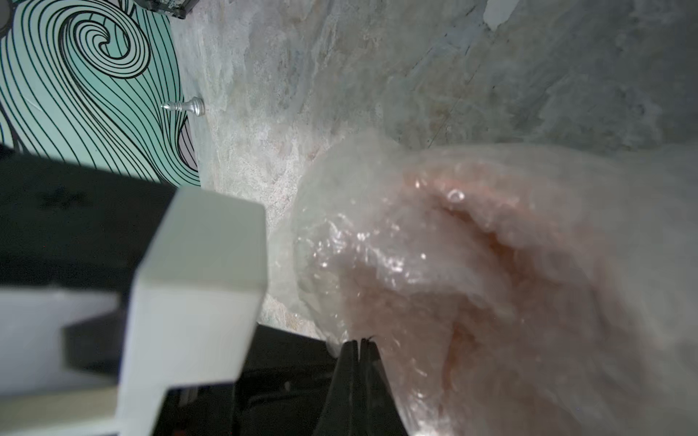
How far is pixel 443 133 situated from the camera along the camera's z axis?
157mm

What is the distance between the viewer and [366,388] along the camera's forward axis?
0.232 ft

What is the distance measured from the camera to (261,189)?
333 mm

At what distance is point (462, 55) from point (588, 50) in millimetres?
56

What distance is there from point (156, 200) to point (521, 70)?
0.528ft

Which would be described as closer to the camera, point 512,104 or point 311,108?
point 512,104

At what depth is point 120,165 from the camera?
503mm

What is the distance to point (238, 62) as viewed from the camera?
30.7cm

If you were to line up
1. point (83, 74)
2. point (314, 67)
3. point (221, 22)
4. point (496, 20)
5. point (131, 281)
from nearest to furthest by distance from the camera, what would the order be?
point (131, 281), point (496, 20), point (314, 67), point (221, 22), point (83, 74)

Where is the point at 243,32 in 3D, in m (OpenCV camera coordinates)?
(-0.131, -0.201, 0.287)

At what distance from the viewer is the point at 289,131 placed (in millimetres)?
263

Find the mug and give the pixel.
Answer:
[490,264]

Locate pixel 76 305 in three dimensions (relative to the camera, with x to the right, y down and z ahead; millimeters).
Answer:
(-44, 13, 39)

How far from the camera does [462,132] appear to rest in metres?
0.150

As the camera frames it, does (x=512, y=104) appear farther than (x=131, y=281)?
Yes

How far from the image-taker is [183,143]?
559 millimetres

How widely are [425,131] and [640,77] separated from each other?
0.095 meters

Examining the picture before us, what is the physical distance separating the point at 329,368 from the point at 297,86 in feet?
0.755
